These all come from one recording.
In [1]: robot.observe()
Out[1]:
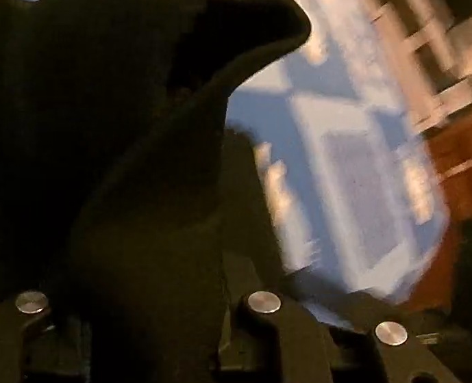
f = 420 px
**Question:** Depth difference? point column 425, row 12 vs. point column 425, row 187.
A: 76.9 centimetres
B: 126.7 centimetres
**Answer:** A

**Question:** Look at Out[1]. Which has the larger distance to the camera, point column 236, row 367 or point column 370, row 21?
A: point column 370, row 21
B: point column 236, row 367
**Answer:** A

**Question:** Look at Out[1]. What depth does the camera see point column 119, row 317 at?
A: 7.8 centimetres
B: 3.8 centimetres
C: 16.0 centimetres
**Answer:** A

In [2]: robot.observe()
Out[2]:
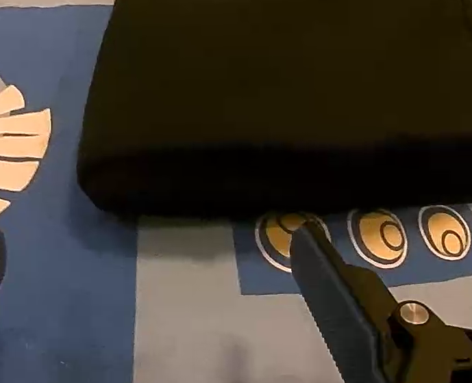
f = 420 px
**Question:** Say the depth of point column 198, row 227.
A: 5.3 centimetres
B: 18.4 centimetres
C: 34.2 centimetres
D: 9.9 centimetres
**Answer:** B

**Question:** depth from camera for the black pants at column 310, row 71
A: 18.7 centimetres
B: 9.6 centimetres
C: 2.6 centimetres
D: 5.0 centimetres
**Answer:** A

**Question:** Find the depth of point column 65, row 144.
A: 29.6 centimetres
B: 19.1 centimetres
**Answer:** B

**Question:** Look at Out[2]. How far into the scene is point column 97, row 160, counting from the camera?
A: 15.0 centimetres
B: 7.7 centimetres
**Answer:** A

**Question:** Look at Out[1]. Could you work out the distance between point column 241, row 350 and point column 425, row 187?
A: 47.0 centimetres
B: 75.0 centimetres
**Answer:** B

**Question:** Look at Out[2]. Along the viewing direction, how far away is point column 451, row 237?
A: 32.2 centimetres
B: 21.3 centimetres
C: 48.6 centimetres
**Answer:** B

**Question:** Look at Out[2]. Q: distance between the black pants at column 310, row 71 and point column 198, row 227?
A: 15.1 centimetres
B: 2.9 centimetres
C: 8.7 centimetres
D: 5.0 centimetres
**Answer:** C

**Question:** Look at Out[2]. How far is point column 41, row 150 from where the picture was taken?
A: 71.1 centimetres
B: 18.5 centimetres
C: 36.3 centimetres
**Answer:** B

